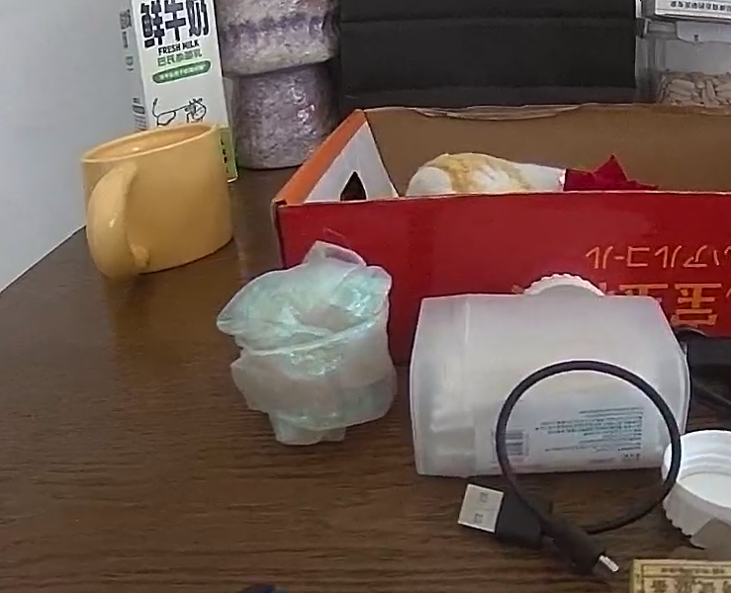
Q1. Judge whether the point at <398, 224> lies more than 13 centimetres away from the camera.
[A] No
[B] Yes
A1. B

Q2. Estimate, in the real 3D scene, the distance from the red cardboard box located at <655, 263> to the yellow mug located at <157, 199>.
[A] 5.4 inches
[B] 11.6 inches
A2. B

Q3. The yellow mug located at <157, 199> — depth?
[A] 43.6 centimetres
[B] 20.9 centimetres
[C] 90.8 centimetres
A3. A

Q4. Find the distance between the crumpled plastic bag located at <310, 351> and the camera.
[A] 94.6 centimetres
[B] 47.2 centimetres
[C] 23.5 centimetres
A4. C

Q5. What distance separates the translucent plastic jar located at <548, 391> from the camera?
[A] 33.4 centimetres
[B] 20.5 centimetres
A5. B

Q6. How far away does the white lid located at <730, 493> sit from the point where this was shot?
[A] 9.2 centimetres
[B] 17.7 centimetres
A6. B

